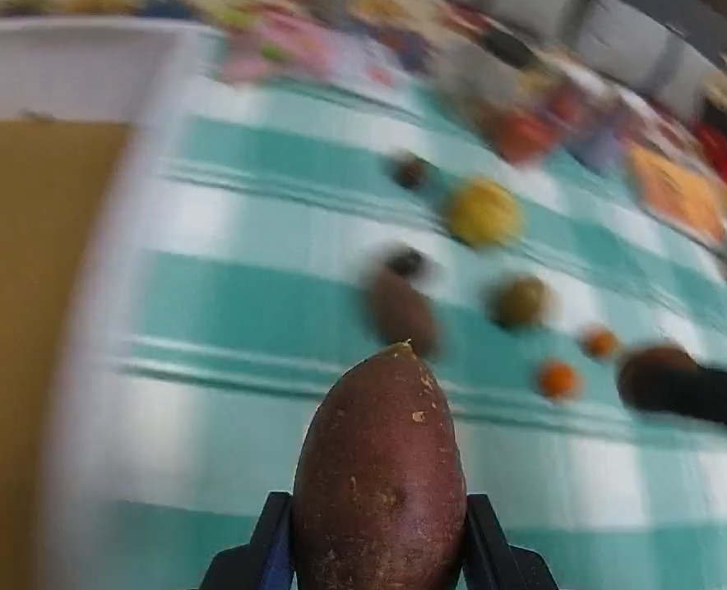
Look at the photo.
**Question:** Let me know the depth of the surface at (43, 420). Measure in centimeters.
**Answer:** 24.6

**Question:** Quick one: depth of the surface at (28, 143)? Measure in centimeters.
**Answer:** 36.5

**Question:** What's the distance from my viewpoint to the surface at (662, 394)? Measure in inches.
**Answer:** 6.3

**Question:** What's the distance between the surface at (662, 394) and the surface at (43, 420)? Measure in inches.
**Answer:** 12.2

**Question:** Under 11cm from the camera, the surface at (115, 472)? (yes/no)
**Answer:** no

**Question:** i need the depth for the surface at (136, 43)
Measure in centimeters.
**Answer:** 35.3

